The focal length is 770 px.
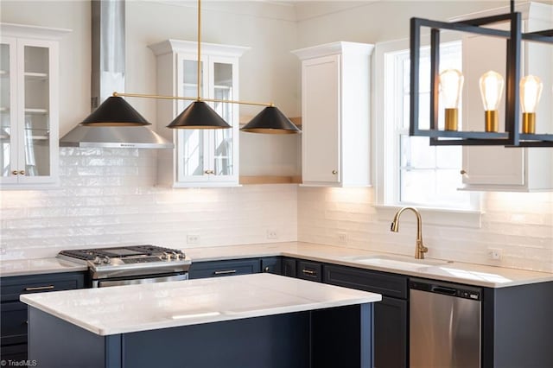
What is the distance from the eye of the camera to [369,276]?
18.0ft

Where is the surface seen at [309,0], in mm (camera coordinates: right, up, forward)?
(296, 1636, 6891)

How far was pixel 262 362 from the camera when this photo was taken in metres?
4.12

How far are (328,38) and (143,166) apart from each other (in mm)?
1980

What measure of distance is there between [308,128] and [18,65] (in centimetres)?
239

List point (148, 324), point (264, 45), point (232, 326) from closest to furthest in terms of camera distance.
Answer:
point (148, 324), point (232, 326), point (264, 45)

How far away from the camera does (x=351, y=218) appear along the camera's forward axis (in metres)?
6.61

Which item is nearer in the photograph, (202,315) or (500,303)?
(202,315)

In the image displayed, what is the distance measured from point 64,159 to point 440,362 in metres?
3.14

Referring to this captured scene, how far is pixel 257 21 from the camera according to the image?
22.9 ft

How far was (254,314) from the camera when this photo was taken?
3.55 meters

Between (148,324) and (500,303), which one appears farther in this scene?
(500,303)

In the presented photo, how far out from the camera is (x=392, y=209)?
6.17 metres

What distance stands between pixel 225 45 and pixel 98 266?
2.18 meters

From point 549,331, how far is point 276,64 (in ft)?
11.2

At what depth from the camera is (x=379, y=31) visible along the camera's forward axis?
6.28 metres

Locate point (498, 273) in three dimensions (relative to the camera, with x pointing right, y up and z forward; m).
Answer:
(1.43, -0.58, 4.99)

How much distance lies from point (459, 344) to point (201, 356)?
183cm

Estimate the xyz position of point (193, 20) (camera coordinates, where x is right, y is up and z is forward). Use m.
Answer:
(-0.71, 1.39, 6.58)

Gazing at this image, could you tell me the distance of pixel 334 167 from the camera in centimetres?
626

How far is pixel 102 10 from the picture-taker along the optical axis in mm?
5887

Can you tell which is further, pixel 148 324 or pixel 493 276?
pixel 493 276

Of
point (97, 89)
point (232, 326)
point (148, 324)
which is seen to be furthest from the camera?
point (97, 89)
